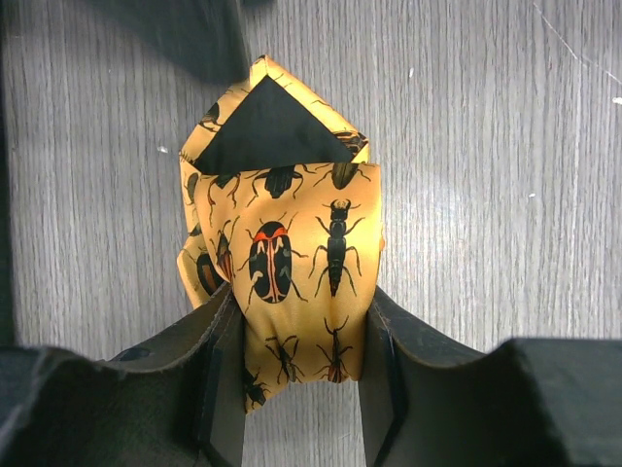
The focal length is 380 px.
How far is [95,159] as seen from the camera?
15.9 cm

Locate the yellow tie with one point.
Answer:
(292, 243)

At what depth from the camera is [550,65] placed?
0.518ft

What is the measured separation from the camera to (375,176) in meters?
0.116

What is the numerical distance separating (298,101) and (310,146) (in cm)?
1.8

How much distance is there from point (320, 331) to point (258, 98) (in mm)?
98

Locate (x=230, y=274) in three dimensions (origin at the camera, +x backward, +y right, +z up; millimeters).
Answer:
(-116, -25, -12)

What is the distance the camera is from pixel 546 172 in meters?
0.160

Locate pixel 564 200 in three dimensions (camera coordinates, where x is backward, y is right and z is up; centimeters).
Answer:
(-16.1, 10.7, 1.5)

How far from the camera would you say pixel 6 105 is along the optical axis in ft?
0.516

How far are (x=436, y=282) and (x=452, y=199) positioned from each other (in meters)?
0.036

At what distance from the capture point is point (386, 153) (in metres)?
0.159

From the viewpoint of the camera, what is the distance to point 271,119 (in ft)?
0.506

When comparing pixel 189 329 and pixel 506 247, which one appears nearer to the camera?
pixel 189 329

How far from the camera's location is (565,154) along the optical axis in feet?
0.524

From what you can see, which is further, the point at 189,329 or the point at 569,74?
the point at 569,74

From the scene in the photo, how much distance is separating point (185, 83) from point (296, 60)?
0.047 metres
